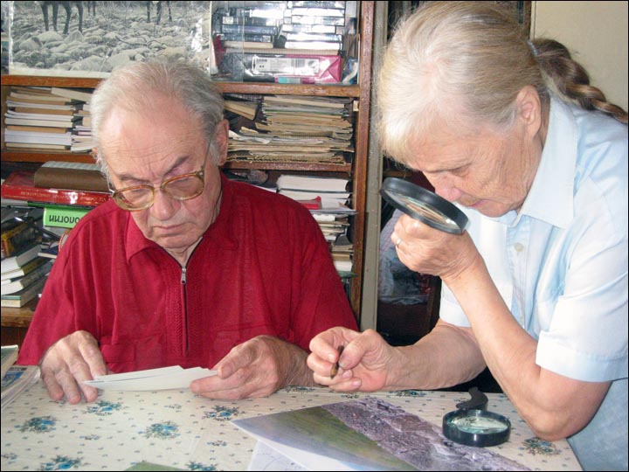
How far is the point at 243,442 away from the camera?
3.78 feet

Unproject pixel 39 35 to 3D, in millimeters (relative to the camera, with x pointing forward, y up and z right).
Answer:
(2580, 741, -1015)

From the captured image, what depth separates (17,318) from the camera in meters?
2.55

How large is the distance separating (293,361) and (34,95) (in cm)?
167

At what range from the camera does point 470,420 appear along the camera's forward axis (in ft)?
3.99

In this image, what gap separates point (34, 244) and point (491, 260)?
186 cm

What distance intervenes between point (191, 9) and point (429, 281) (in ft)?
4.77

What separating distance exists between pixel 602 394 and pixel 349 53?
5.67 ft

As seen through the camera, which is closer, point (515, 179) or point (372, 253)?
point (515, 179)

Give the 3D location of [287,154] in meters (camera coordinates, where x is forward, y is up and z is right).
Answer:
(2.61, 0.31, -0.10)

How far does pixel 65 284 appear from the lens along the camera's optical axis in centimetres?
173

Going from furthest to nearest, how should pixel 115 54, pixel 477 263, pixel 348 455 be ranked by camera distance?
pixel 115 54 → pixel 477 263 → pixel 348 455

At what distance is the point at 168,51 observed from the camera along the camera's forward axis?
8.38 ft

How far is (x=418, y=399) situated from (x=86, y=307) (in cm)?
86

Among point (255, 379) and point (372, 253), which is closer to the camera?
point (255, 379)

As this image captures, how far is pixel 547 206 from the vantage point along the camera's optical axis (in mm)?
1204

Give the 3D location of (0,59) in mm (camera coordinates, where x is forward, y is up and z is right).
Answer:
(2584, 654, -1162)

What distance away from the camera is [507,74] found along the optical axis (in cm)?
117

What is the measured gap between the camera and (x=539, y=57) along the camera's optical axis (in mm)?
1271

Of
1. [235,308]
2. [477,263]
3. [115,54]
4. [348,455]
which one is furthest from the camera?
[115,54]

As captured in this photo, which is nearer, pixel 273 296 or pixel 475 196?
pixel 475 196

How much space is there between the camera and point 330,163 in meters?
2.61

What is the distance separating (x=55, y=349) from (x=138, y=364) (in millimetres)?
294
